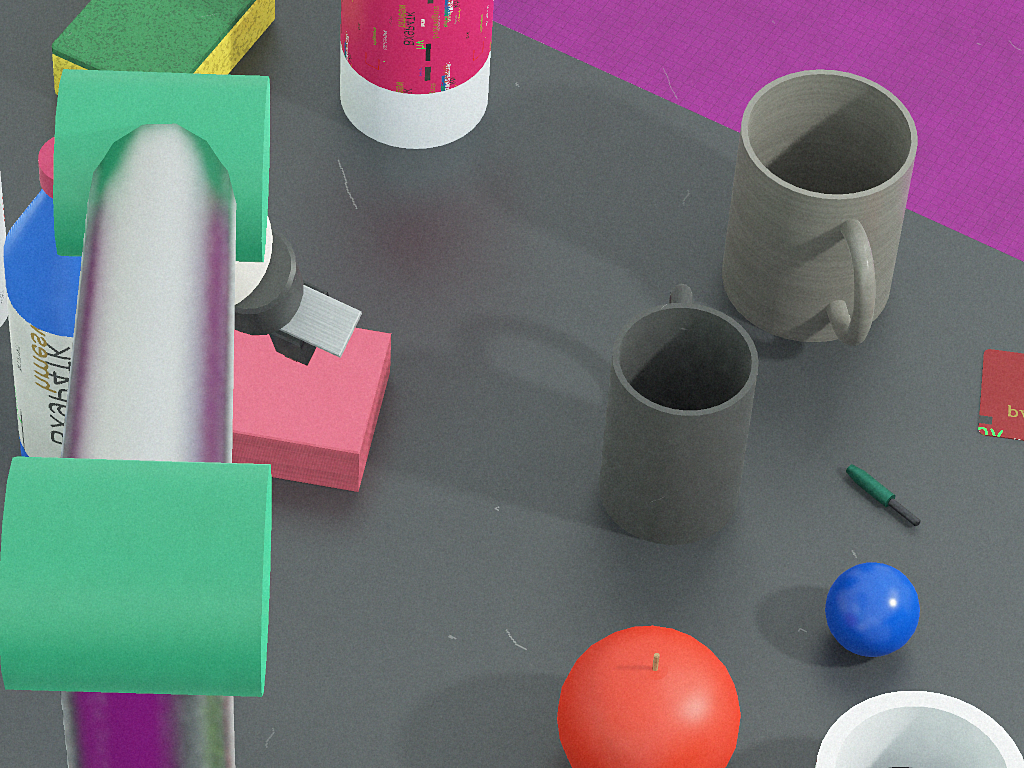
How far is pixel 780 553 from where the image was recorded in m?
1.756

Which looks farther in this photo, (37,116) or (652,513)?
(37,116)

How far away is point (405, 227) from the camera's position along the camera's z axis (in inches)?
73.76

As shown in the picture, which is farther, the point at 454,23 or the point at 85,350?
the point at 454,23

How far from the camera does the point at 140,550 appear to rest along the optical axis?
103.2cm

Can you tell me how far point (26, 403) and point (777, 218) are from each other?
36.3 cm

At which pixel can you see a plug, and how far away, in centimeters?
(879, 492), 177.2 centimeters

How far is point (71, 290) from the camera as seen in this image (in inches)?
64.77

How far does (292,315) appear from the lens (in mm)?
1505

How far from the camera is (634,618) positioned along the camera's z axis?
1.728 meters

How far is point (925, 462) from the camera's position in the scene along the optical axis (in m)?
1.794

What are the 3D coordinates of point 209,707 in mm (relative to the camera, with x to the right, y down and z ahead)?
(-88, 94, 1091)

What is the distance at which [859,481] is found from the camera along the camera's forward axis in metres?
1.778

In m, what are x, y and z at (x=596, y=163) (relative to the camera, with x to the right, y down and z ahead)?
(0.043, -0.112, 1.907)

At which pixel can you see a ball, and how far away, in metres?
[872,609], 1.690 metres

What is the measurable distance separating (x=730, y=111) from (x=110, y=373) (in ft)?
6.423

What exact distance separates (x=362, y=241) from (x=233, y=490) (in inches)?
32.67

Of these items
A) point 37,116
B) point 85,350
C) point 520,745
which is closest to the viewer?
point 85,350

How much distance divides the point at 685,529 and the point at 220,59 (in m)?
0.366
